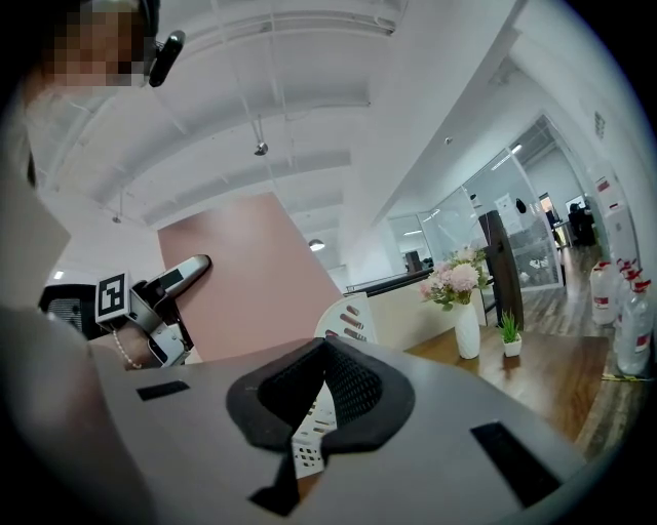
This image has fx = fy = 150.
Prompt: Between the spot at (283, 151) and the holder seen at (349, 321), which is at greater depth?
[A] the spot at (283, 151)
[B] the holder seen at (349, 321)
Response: A

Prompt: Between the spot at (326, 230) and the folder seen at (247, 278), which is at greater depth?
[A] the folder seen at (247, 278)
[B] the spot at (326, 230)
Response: B

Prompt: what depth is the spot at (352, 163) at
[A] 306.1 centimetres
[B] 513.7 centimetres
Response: A

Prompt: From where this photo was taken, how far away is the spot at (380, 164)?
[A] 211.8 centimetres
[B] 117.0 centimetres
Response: A

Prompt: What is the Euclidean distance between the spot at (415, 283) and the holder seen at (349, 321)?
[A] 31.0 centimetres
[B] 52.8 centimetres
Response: B

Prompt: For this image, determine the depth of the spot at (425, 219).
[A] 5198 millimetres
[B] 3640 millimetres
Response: B

